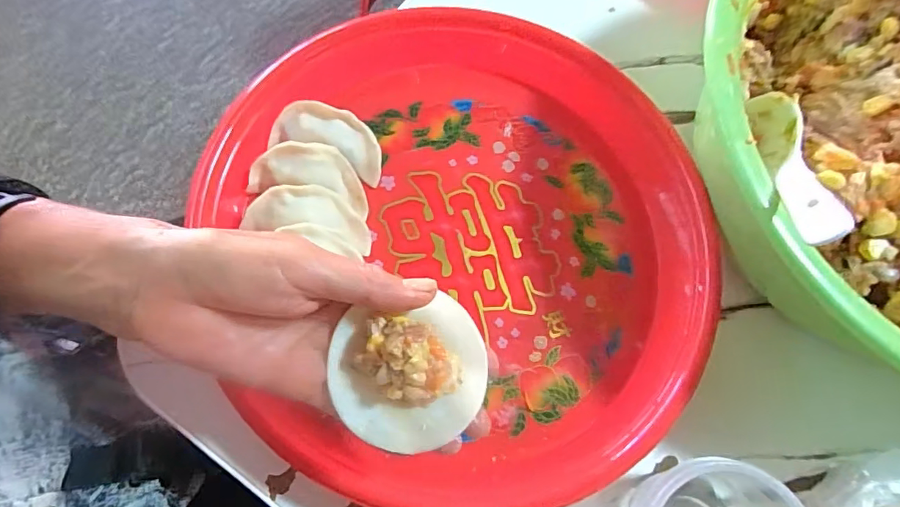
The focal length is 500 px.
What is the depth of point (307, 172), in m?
0.312
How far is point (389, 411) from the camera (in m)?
0.212
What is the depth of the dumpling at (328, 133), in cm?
32.7
